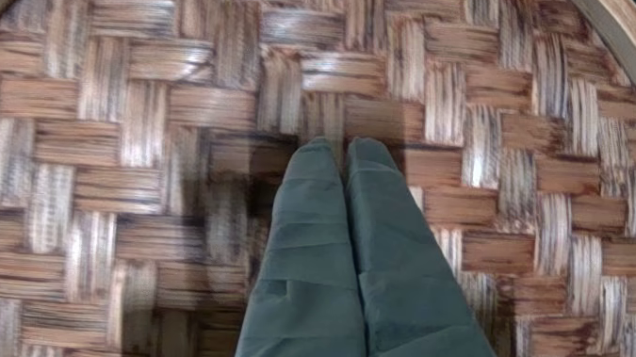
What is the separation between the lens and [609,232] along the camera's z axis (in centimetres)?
18.5

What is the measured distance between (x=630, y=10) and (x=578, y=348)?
99 millimetres

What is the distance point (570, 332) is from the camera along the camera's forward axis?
181mm

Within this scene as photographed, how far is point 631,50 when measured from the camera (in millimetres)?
183

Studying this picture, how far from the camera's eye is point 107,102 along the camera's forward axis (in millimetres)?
161

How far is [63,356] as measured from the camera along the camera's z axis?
15.9 centimetres

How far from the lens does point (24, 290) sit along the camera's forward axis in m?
0.158

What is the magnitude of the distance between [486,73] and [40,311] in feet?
0.455

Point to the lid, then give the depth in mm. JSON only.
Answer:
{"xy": [106, 153], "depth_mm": 160}

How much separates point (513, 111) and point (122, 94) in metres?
0.110

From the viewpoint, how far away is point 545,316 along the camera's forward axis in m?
0.179

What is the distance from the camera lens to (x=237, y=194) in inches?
6.45

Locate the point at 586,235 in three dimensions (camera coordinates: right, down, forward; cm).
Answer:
(7.8, 1.7, 18.2)

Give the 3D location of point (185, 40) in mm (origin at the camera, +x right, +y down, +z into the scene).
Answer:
(-36, -37, 164)
